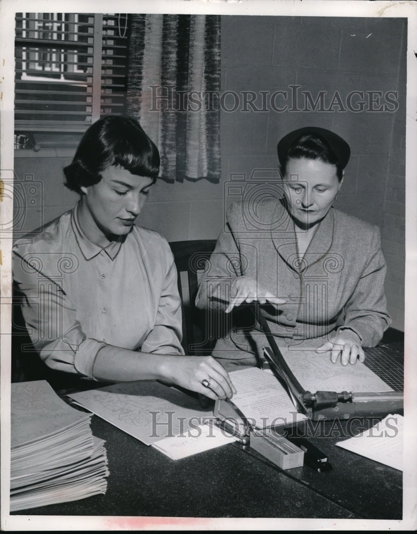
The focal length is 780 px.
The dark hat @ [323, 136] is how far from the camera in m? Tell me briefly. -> About 1.89 m from the camera.
